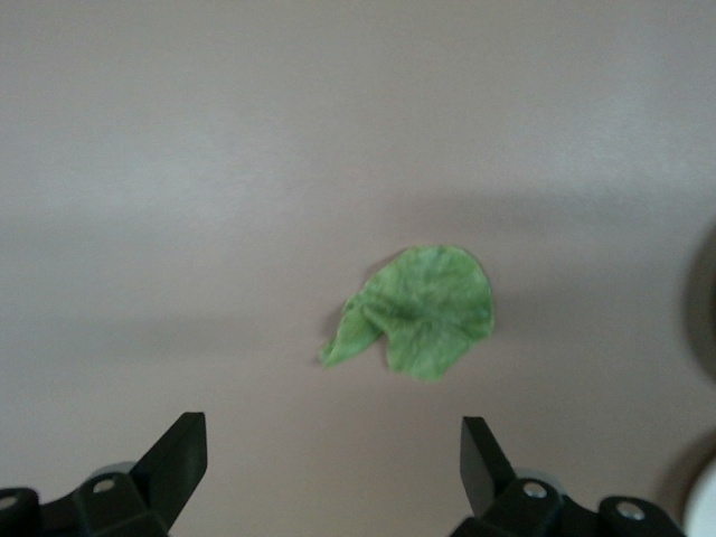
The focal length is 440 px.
Query: How far does the point at (580,425) lie from the point of view of this shot?
[a] 9.0 in
[b] 14.8 in
Result: [b] 14.8 in
Query: From the camera's point of view, how much farther is the point at (436,484) than the point at (481,480)?
[a] 6.3 in
[b] 10.3 in
[c] 2.3 in
[d] 3.8 in
Result: [b] 10.3 in
Query: the depth at the point at (342,74)?
[a] 12.8 in
[b] 123.8 in
[c] 58.2 in
[d] 27.3 in
Result: [a] 12.8 in
Query: Give me the depth of the point at (605,142).
[a] 47.4 in
[b] 13.2 in
[c] 25.0 in
[d] 89.6 in
Result: [b] 13.2 in
Query: What's the length of the vector from the point at (342,74) to the point at (580,425)?
[a] 43.6 in
[b] 13.9 in
[c] 24.7 in
[d] 77.1 in
Result: [b] 13.9 in
